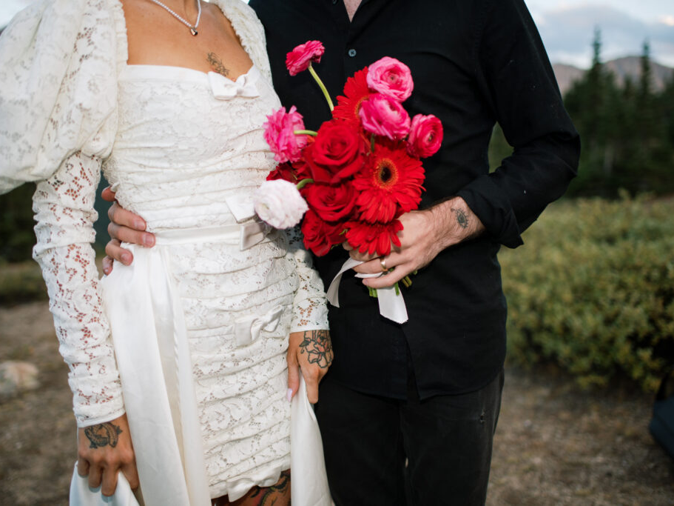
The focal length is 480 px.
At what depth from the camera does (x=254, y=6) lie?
223 cm

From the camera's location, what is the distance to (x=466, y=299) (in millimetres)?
1902

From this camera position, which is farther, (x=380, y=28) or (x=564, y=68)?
(x=564, y=68)

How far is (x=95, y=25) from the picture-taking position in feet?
4.96

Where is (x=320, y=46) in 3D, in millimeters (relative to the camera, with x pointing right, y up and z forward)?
(-54, 693, 1608)

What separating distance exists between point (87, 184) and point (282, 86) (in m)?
0.89

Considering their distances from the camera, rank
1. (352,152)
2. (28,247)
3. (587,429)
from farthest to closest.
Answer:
(28,247)
(587,429)
(352,152)

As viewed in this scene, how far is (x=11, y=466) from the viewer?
4341 millimetres

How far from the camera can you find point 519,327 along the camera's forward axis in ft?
16.5

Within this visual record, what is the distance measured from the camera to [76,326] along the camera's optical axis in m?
1.57

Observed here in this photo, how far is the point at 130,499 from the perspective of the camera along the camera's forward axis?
66.3 inches

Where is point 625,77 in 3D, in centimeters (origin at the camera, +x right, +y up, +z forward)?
(2665, 1619, 4373)

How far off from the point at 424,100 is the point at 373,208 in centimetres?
64

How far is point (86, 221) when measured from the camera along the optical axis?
160cm

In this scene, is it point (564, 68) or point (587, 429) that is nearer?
point (587, 429)

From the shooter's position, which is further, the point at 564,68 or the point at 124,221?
the point at 564,68

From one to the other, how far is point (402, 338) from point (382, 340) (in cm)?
8

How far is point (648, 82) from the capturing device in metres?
40.1

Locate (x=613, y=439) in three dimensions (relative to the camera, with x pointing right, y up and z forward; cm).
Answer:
(234, -158, 400)

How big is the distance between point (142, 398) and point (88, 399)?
0.17 m

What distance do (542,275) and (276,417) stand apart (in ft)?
13.8

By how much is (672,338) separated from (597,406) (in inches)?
35.2

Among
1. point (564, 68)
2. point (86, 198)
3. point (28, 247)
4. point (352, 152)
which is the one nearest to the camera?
point (352, 152)
